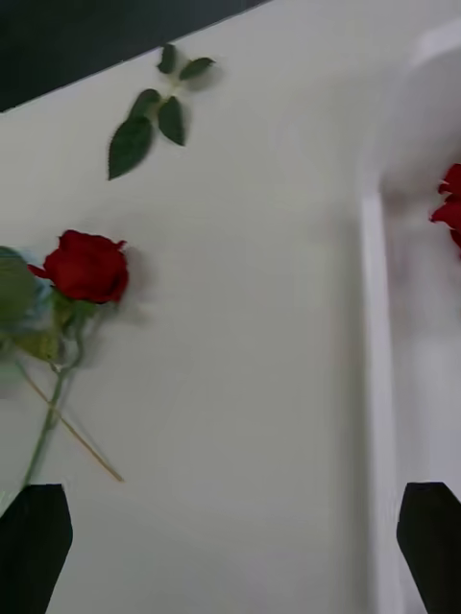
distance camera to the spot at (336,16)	13.0 inches.
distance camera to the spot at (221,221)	13.5 inches.
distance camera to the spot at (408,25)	11.8 inches.
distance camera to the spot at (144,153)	15.7 inches.
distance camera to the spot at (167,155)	15.2 inches.
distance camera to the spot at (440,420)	9.3 inches.
